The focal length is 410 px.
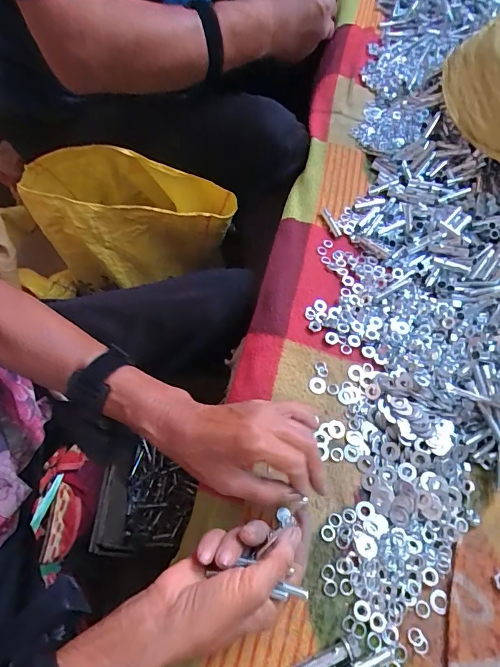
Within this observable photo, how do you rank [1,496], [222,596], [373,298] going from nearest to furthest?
[222,596], [1,496], [373,298]

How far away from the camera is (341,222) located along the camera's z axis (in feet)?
1.756

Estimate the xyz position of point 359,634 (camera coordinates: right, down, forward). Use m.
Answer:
(0.086, 0.236, 0.322)

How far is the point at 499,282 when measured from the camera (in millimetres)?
462

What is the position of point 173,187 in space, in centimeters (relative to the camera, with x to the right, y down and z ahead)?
(-11.4, -21.6, 60.5)

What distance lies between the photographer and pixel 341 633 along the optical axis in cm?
32.2

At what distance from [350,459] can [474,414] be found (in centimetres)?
12.4

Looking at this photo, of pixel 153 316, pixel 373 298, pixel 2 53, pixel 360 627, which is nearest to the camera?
pixel 360 627

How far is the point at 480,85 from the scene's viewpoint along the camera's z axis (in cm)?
53.6

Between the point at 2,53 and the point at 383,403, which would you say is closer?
the point at 383,403

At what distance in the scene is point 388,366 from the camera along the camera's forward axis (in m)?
0.430

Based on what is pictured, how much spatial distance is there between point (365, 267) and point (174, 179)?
305mm

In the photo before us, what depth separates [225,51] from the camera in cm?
54.3

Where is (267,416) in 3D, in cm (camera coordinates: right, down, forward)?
(1.4, 6.6, 32.7)

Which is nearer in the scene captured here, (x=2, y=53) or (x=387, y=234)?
(x=387, y=234)

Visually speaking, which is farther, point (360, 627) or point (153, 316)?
point (153, 316)

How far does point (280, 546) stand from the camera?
0.293m

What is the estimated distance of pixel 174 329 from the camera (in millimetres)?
512

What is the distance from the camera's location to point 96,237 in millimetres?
586

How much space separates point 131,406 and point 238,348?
7.31 inches

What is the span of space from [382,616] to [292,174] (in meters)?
0.531

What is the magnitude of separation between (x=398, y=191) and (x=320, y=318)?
0.245 meters

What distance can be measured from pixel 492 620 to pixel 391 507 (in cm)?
10.8
